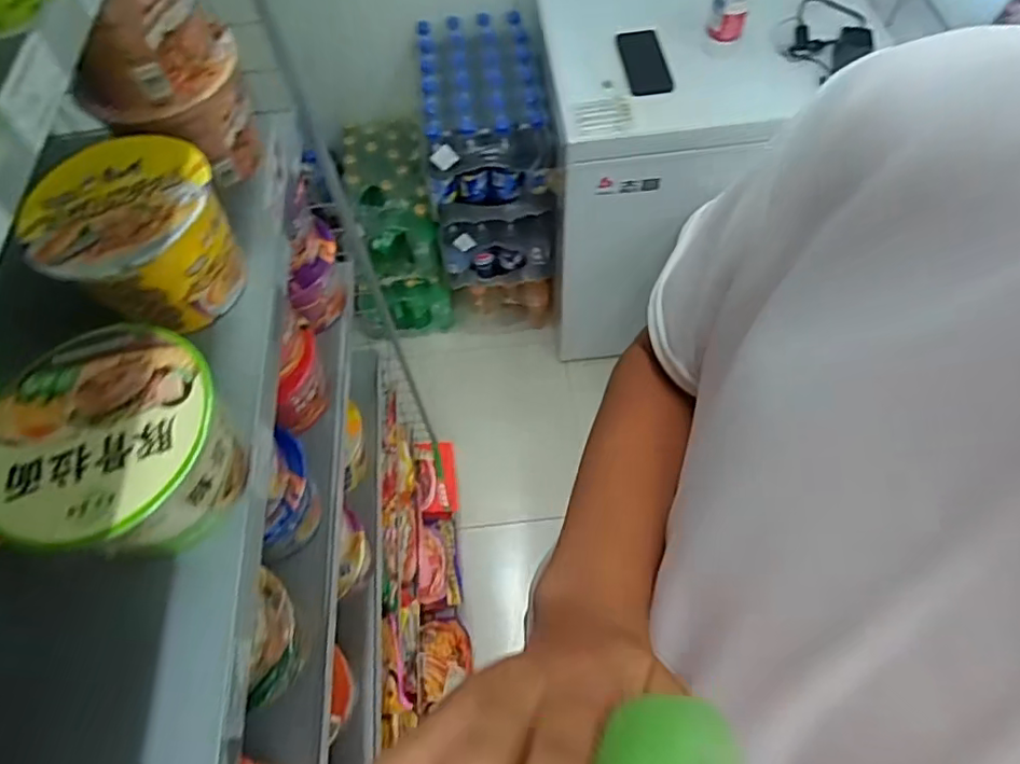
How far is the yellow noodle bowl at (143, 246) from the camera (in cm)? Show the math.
Endpoints: (16, 236), (235, 236)
Actual size ≈ 17.5 cm
Size in the image = 235 − 16 = 219 px
Focal length ≈ 630 px
Depth = focal length × actual size / size in the image = 630 × 17.5 / 219 = 50.3 cm
